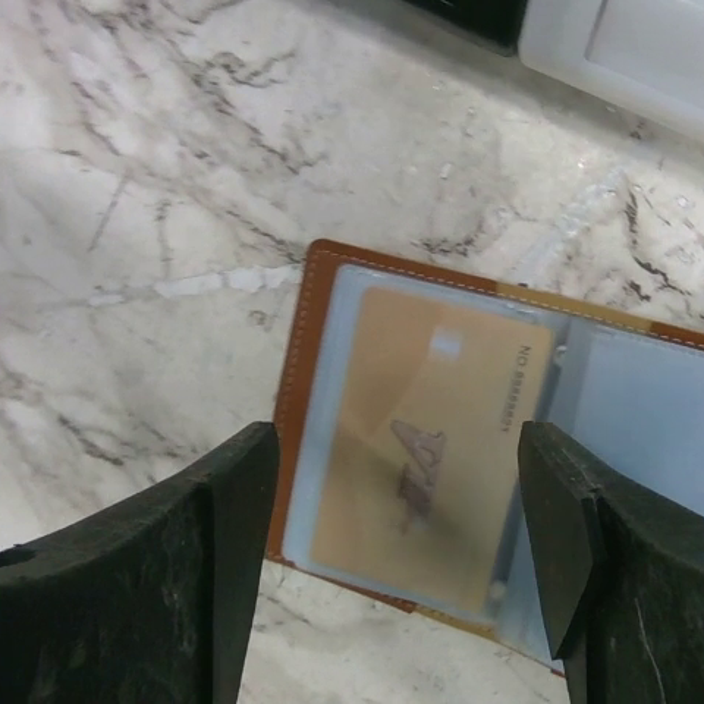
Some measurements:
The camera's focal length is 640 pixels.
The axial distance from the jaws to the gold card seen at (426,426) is two centimetres.
